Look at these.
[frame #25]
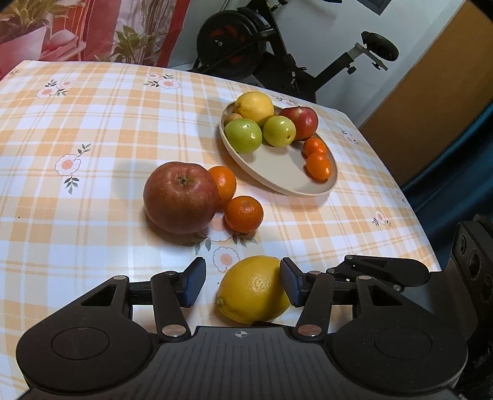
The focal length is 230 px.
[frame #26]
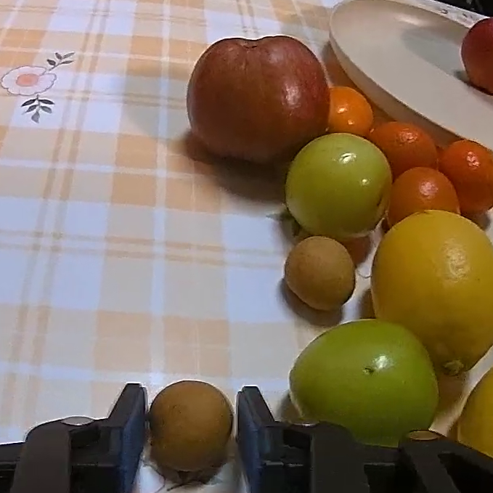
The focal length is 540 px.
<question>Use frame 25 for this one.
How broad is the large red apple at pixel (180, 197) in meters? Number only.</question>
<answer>0.064</answer>
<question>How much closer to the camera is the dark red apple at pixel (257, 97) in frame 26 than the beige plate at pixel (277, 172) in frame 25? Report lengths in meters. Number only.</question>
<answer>0.084</answer>
